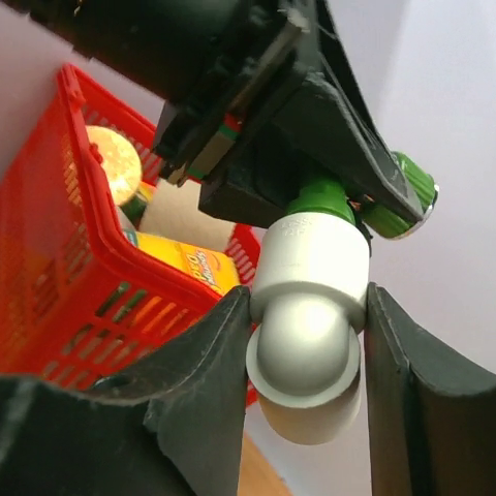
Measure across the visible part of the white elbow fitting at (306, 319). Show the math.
True size: about 7.0 cm
Opposite edges: (297, 442), (315, 212)
Size in pixels = sqrt((315 - 297)^2 + (442 - 212)^2) = 231 px
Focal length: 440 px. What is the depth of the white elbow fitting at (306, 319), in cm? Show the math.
Distance from the camera = focal length * true size / size in pixels = 440 * 7.0 / 231 = 13.3 cm
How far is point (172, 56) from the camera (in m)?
0.149
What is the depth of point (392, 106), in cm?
74.0
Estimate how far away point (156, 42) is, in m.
0.146
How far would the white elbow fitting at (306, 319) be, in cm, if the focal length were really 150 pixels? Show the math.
Distance from the camera = focal length * true size / size in pixels = 150 * 7.0 / 231 = 4.5 cm
